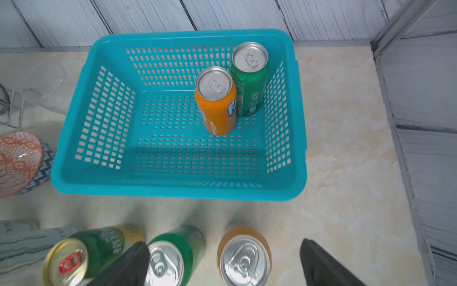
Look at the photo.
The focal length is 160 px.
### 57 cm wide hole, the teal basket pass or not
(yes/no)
yes

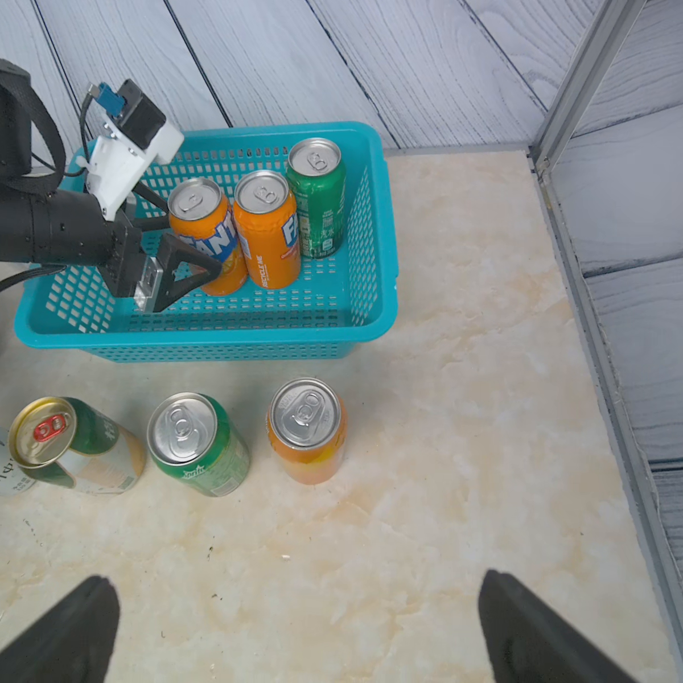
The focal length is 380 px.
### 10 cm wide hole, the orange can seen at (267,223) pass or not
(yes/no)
yes

